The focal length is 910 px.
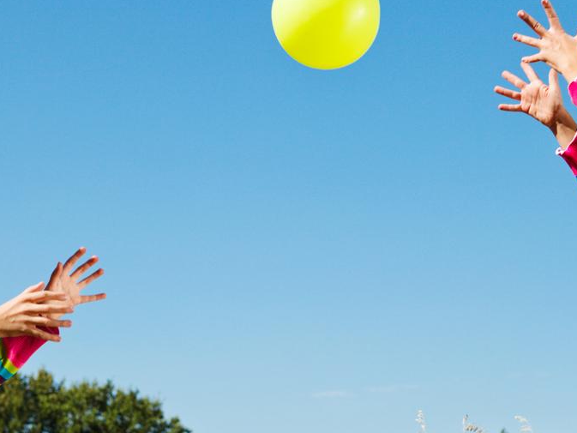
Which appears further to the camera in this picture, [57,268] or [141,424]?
[141,424]

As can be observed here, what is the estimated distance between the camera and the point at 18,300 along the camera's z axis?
101 inches

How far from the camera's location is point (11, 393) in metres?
16.9

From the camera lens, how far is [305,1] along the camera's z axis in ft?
13.1

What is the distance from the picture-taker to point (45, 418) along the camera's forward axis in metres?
17.0

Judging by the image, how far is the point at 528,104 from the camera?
2.82m

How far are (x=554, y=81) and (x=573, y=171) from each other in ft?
0.93

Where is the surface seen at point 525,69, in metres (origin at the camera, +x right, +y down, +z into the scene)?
(0.74, -0.46, 2.86)

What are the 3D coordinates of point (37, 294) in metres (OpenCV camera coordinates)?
(-0.71, 0.22, 2.58)

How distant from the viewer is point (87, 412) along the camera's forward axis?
1682 cm

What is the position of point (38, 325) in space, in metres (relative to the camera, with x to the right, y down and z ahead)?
(-0.72, 0.31, 2.63)

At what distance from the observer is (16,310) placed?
2.55m

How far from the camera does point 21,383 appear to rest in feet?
56.9

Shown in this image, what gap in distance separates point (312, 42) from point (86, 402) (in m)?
14.3

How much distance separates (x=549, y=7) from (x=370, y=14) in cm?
143

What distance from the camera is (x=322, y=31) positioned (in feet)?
13.1

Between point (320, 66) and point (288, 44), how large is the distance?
180 millimetres

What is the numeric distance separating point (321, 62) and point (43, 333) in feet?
6.63

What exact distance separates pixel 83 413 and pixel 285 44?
14.1 meters
